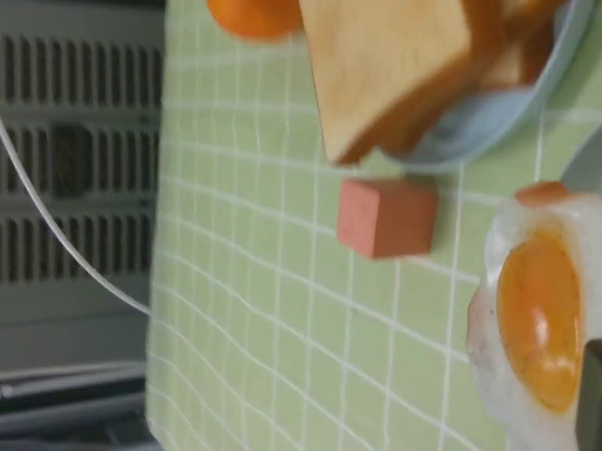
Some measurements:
Question: what depth is the spot at pixel 40,324 at
(Unit: centimetres)
Answer: Roughly 94.0 cm

Question: what depth is the spot at pixel 407,391 at
(Unit: centimetres)
Answer: Roughly 36.5 cm

Question: what depth is the spot at pixel 348,114 at
(Unit: centimetres)
Answer: Roughly 31.1 cm

Question: what depth is the spot at pixel 291,64 at
(Unit: centimetres)
Answer: Roughly 47.9 cm

Question: what depth is the spot at pixel 236,446 at
(Unit: centimetres)
Answer: Roughly 58.6 cm

Question: what depth is the spot at pixel 171,75 at
(Unit: centimetres)
Answer: Roughly 71.7 cm

